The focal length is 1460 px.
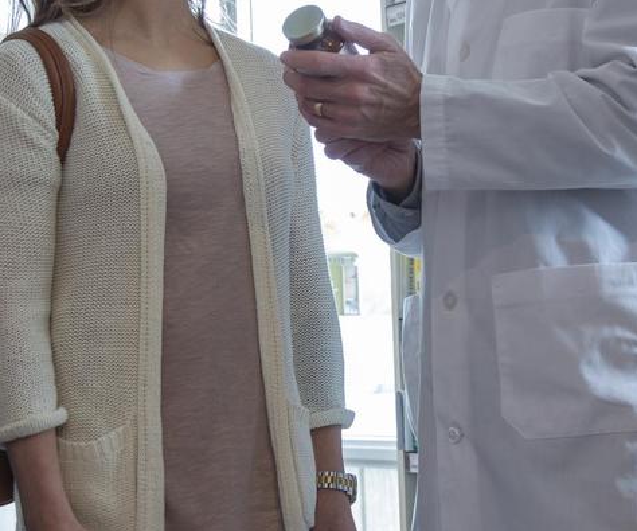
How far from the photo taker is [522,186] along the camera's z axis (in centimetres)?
166

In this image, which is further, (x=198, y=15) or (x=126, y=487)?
(x=198, y=15)

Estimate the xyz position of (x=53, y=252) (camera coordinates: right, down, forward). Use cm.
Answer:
(-32, -2, 179)

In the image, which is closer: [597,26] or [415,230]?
[597,26]

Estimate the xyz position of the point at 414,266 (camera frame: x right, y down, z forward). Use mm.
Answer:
(221, 3, 3345)

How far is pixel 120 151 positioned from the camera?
1779mm

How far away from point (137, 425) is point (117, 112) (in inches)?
15.3

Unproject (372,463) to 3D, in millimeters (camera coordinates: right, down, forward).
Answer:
(172, 623, 4627)

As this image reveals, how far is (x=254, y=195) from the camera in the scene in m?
1.86

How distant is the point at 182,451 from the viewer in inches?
70.4

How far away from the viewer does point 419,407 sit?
6.23ft

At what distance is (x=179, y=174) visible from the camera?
1817 mm

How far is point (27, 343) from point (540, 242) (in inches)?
24.3

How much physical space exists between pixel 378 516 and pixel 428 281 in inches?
115

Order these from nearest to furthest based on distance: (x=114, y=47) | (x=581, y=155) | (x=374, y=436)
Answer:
(x=581, y=155) < (x=114, y=47) < (x=374, y=436)

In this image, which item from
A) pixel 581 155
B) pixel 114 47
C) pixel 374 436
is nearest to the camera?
pixel 581 155

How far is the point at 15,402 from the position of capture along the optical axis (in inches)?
67.6

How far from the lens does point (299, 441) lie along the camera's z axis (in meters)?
1.85

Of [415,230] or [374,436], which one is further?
[374,436]

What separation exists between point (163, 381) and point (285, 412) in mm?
160

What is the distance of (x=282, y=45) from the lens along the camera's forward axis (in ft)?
16.9

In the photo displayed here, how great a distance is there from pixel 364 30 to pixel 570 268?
0.38 m

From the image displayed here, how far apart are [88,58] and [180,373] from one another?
0.41 metres
